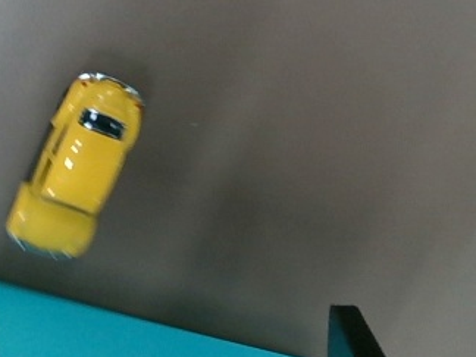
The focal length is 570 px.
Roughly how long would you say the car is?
Roughly 102 millimetres.
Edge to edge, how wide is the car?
Roughly 42 millimetres.
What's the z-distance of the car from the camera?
Roughly 288 millimetres.
